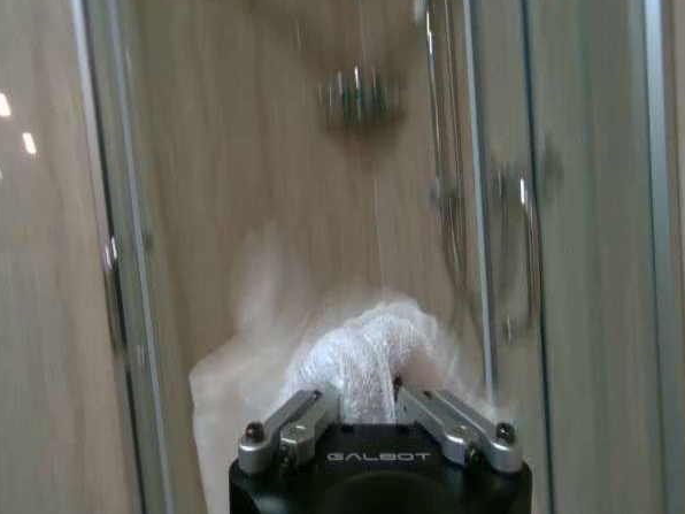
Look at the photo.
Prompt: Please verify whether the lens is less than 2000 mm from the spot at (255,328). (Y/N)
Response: Y.

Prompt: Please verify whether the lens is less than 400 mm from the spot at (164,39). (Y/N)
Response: N.

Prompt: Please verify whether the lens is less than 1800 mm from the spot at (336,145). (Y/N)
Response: Y.

